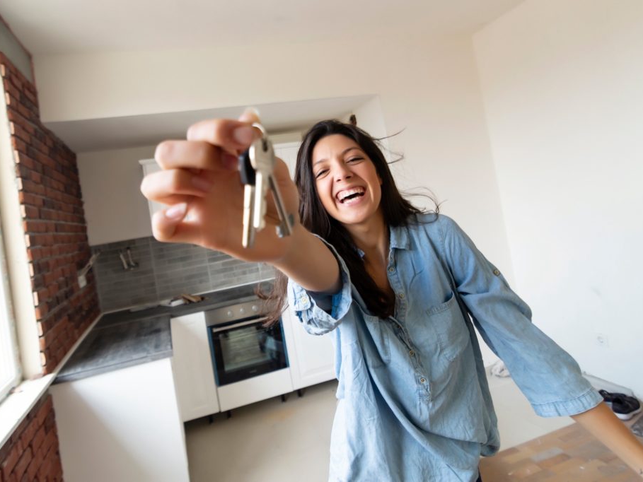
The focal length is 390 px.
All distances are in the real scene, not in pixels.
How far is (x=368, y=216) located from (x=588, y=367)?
8.77 feet

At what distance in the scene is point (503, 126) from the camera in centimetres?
298

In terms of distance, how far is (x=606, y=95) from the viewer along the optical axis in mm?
2290

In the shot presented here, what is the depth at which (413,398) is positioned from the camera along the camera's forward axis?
806mm

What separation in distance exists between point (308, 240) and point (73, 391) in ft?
5.97

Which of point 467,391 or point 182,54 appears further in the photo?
point 182,54

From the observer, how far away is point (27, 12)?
184 cm

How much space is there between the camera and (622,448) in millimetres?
791

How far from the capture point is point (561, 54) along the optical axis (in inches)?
97.4

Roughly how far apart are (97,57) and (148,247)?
156cm

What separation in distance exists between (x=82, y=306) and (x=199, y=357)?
0.88 metres

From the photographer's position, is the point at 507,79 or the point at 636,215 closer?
the point at 636,215

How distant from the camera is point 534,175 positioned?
282cm

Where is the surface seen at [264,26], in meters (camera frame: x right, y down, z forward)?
(-0.35, -1.32, 2.37)

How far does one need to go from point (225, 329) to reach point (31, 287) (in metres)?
1.35

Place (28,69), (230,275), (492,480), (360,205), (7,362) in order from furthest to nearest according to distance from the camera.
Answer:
1. (230,275)
2. (28,69)
3. (7,362)
4. (492,480)
5. (360,205)

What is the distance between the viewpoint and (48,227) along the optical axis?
2075 mm

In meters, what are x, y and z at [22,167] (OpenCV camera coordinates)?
(-1.44, -0.35, 1.82)

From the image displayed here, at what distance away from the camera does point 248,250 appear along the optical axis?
1.71 ft

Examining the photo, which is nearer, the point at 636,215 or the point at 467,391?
the point at 467,391

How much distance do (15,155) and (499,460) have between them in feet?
8.16

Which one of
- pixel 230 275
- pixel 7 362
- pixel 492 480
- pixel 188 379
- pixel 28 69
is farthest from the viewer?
pixel 230 275

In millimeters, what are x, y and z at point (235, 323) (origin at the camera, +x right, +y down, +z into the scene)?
(-654, 626, 2929)
